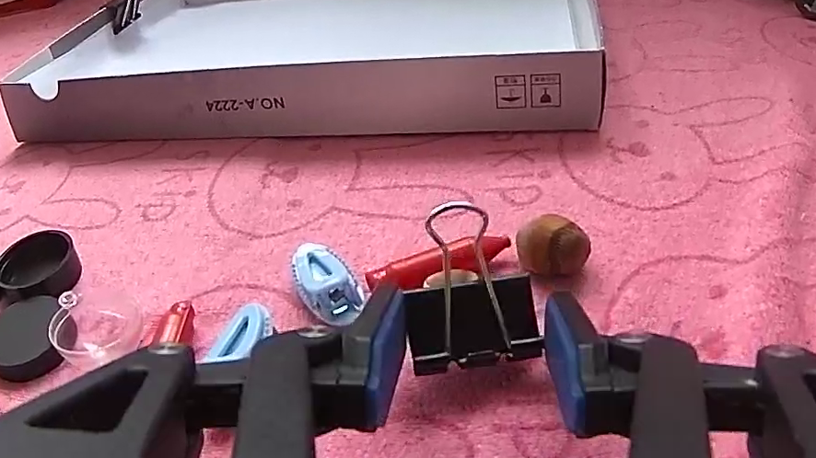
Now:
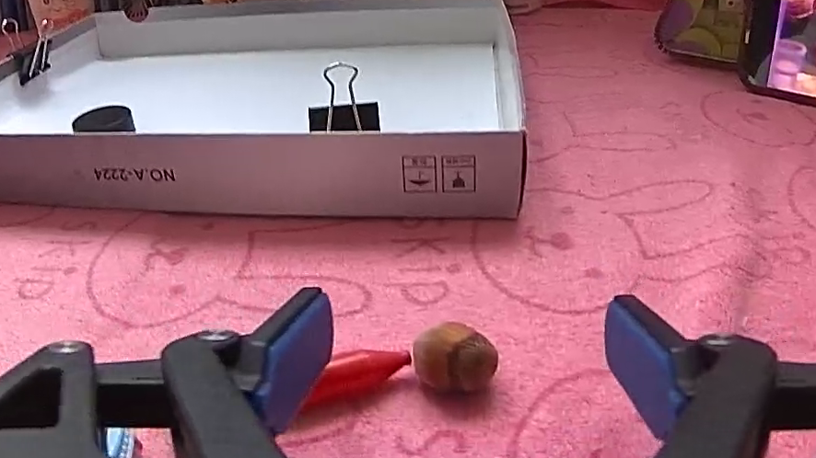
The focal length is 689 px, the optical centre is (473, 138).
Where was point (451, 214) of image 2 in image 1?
[539, 128]
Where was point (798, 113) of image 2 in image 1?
out of view
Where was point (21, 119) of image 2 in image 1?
[119, 64]
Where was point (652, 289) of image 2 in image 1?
[721, 189]
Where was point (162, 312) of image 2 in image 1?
[282, 222]
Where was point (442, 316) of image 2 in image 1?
[538, 213]
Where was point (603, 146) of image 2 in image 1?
[672, 67]
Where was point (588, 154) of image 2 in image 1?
[659, 74]
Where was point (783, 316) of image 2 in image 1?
out of view
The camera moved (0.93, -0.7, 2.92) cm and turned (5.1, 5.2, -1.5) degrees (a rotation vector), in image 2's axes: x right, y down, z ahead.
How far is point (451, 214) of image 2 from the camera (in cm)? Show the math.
Match in image 1: (539, 128)
Lens distortion: small
Without the rotation = (539, 128) rotated by (-5.1, -5.2, 1.5) degrees = (476, 190)
Parallax in x = 476 - 451 = 25 px
Pixels from centre = 476 - 473 = 3 px
Depth = (focal length · move right - pixels from centre · move ahead) / parallax = (689 · 0.93 - 3 · 2.92) / 25 = (640.77 - 8.76) / 25 = 632.01 / 25 = 25.3 cm
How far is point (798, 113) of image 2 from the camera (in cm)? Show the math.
Match in image 1: out of view, so can't triangulate
Depth ≈ 36.1 cm
